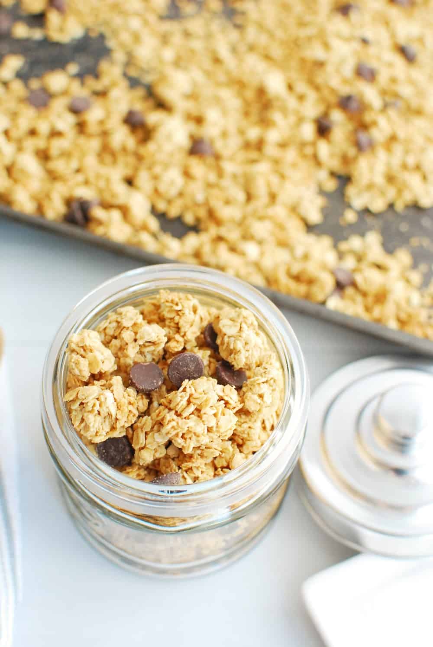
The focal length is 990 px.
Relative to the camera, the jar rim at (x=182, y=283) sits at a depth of 33.4 cm.
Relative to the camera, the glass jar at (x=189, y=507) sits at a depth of 29.1 cm.
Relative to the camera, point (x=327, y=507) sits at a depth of 34.7 cm.
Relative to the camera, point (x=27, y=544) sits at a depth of 35.4 cm.
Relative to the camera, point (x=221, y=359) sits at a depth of 31.4 cm.
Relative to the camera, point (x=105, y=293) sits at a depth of 32.7 cm.
